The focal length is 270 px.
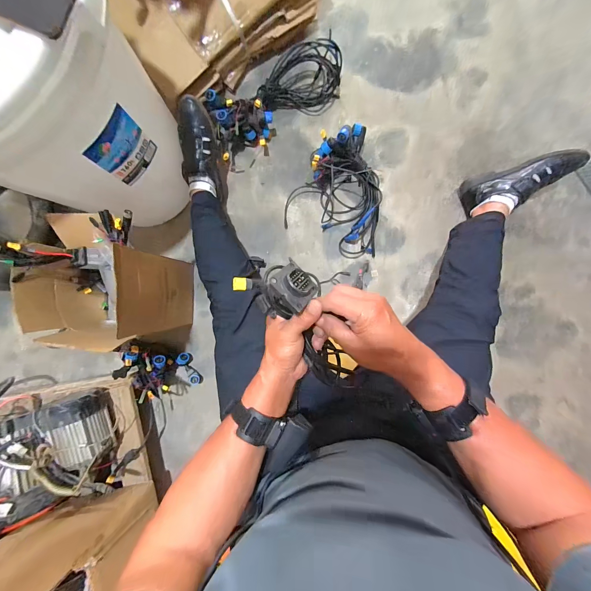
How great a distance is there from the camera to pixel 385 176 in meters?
0.823

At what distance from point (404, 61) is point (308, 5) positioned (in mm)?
326

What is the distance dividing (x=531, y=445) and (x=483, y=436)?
44 millimetres

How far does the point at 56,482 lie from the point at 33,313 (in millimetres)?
417

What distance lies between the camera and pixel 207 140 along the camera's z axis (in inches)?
27.28

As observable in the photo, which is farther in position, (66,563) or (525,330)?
(525,330)

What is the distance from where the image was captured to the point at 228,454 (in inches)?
12.44

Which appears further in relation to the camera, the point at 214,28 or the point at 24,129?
the point at 214,28

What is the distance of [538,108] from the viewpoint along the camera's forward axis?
778 millimetres

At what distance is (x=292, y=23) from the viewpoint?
78.5 centimetres

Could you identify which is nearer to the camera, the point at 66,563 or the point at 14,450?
the point at 66,563

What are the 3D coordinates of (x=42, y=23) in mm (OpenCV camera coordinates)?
(-302, -325, 321)

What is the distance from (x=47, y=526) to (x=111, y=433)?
7.70 inches

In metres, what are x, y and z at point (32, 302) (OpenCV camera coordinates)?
(-0.524, 0.014, 0.533)

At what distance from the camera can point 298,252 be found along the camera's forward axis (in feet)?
2.683

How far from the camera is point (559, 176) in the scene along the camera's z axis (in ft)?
2.177

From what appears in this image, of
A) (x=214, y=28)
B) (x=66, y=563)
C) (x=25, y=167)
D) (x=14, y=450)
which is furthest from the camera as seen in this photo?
(x=214, y=28)

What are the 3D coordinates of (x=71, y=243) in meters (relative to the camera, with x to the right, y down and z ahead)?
(-0.483, -0.111, 0.577)

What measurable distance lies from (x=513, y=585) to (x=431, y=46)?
1.178m

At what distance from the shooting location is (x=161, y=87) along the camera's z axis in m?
0.741

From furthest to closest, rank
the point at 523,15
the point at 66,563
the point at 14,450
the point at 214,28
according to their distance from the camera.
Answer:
the point at 523,15 > the point at 214,28 > the point at 14,450 > the point at 66,563

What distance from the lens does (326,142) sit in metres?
0.730

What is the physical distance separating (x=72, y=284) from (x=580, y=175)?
1361mm
